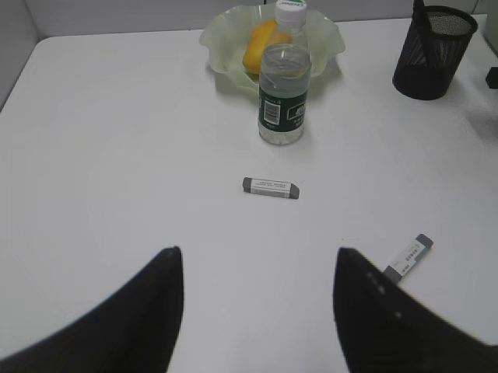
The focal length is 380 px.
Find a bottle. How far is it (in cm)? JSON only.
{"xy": [285, 65], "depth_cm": 41.1}
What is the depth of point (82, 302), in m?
0.356
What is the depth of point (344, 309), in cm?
10.8
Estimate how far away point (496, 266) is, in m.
0.378
